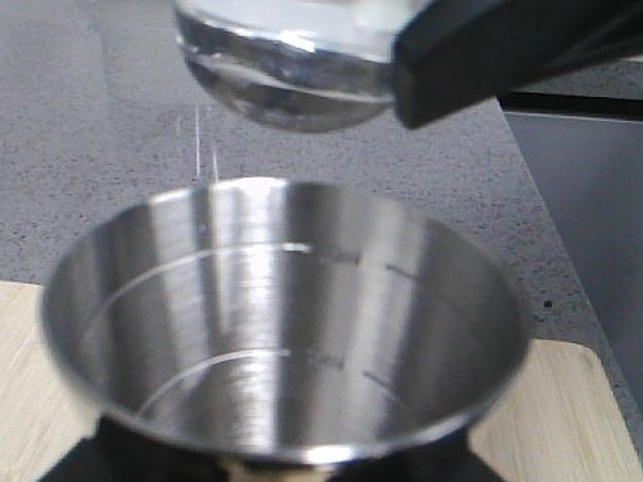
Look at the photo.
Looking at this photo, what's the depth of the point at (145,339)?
12.7 centimeters
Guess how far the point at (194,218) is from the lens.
12.8 centimeters
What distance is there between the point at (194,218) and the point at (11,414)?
16.6 centimeters
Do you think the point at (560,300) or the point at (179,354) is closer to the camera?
the point at (179,354)
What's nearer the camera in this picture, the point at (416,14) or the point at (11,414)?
the point at (416,14)
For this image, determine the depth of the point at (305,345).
14.3 centimeters
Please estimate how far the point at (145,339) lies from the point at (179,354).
1.0 centimeters
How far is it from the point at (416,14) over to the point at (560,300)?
29.9 centimeters
